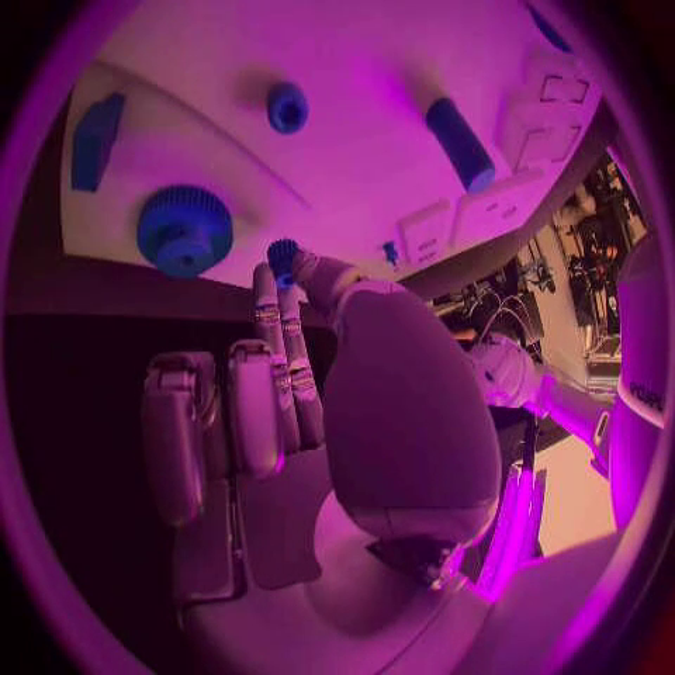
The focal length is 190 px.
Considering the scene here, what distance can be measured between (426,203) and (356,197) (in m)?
0.071

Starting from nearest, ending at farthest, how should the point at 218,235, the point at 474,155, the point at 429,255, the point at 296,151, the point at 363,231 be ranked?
the point at 474,155 < the point at 296,151 < the point at 218,235 < the point at 363,231 < the point at 429,255

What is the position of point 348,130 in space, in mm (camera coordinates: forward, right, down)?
(66, 7, -75)

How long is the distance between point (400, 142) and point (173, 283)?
19.7 cm

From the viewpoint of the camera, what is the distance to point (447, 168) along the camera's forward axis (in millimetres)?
97

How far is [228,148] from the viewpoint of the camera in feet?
0.200

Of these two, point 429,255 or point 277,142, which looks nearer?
point 277,142

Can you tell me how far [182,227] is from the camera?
7.4 cm

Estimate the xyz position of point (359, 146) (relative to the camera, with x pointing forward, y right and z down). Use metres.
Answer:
(0.076, 0.013, -0.076)

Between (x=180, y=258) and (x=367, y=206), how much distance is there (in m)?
0.130

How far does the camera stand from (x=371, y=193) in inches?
4.52

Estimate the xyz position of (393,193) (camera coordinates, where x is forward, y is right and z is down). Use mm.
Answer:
(119, 44, -84)

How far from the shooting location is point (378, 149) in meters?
0.080

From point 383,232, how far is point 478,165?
12.6 cm

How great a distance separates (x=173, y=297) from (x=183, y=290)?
0.056 feet

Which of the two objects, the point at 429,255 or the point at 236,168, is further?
the point at 429,255

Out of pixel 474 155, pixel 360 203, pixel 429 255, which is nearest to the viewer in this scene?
pixel 474 155

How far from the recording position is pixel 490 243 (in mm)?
251

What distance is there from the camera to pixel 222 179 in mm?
74

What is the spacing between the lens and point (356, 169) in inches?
3.59

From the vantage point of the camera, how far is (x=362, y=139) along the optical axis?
7.2cm

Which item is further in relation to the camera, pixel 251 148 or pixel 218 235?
pixel 218 235

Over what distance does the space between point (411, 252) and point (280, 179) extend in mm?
175
